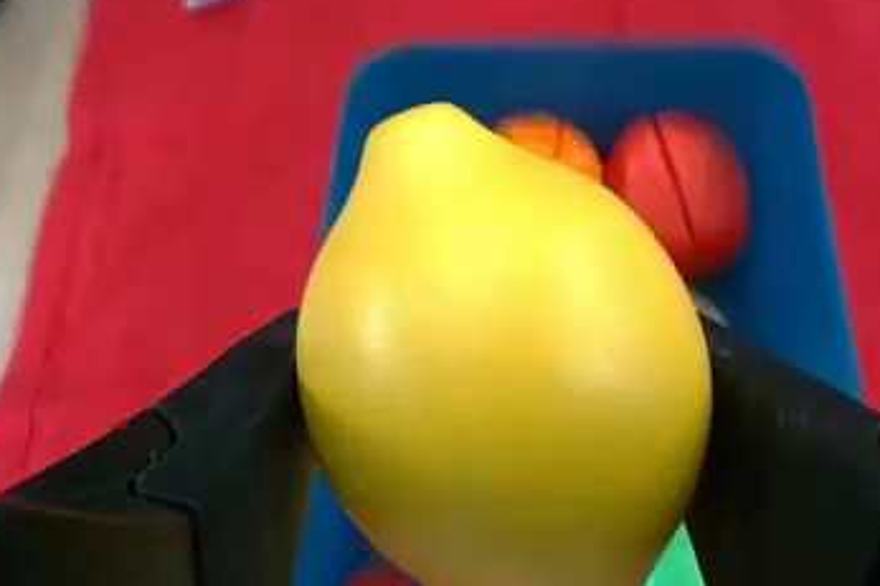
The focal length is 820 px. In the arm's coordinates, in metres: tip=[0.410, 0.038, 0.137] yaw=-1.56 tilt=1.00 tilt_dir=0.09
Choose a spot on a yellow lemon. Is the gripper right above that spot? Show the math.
Yellow lemon: at (503, 384)
Spot straight below the gripper: (494, 348)
Error right in the image ≈ 0.002 m
Error up in the image ≈ -0.018 m
Image right, in the arm's axes = (cos(yaw), sin(yaw)) = (cos(-1.56), sin(-1.56)) = (0.011, -1.000)
Image up, in the arm's axes = (-sin(yaw), cos(yaw)) = (1.000, 0.011)
Move = error right × image right + error up × image up = 0.002 × (0.011, -1.000) + (-0.018) × (1.000, 0.011) = (-0.018, -0.002) m
Goal = tip + move = (0.410, 0.038) + (-0.018, -0.002) = (0.392, 0.036) m
Distance to move = √((-0.018)² + (-0.002)²) = 0.018 m
Lined up (within 0.02 m)? 0.018 < 0.02, so yes
